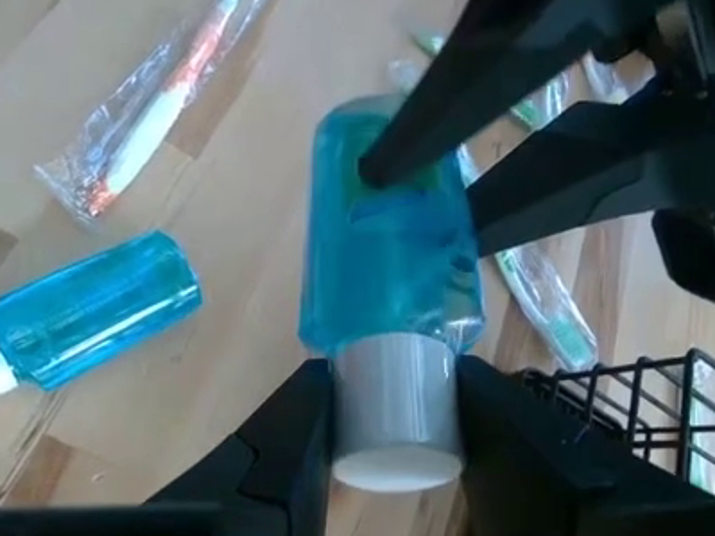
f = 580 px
From the viewpoint of this photo, the point at (647, 343) is 378 mm away.
From the viewpoint of this photo, the point at (318, 81) is 299 mm away.
From the viewpoint of this photo, the point at (289, 266) is 262 mm away.
